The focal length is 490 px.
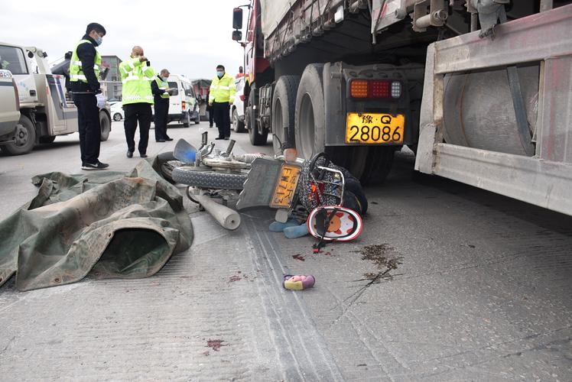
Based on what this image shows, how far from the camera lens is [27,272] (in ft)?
9.04

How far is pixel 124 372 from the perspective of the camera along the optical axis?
1896mm

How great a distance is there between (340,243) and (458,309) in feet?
4.00

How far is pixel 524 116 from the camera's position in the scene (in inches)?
78.5

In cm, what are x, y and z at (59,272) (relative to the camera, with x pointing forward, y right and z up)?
(276, -127, -46)

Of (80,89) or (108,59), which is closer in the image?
(80,89)

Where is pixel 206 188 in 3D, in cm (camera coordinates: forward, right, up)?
(405, -65, 2)

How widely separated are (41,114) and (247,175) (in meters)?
8.18

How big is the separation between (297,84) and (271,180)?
317 centimetres

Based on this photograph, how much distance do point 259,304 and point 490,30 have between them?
165 centimetres

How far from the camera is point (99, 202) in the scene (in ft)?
11.8

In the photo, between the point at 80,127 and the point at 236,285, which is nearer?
the point at 236,285

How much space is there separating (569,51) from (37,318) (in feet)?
8.20

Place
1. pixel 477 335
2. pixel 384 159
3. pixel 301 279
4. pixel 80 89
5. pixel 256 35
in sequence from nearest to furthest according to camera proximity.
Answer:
pixel 477 335, pixel 301 279, pixel 384 159, pixel 80 89, pixel 256 35

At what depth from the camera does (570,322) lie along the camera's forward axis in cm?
226

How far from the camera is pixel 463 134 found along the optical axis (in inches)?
93.7

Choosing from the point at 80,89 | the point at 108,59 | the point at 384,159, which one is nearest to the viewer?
the point at 384,159

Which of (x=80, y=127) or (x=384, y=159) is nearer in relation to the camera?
(x=384, y=159)

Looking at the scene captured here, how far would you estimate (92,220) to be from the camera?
345 cm

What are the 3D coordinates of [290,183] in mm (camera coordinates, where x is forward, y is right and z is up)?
(3719, 32, 55)

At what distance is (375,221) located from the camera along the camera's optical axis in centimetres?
407

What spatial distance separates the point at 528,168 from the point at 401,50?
3931 millimetres

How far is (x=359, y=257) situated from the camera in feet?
10.5
